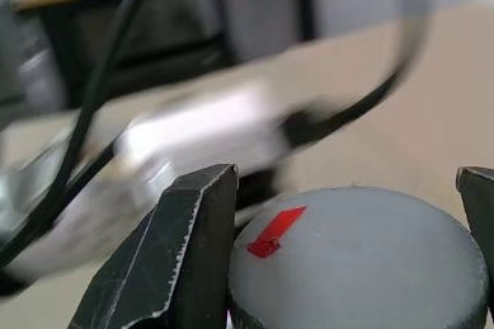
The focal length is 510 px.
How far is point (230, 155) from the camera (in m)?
0.151
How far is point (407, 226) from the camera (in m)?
0.099
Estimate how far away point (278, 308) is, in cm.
8.3
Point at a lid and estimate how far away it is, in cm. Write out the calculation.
Location: (353, 295)
Opposite edges: (229, 294), (488, 294)
Size in the image = 488 - 229 = 259 px
Actual size ≈ 4.3 cm
Depth = focal length * actual size / size in the image = 510 * 4.3 / 259 = 8.5 cm
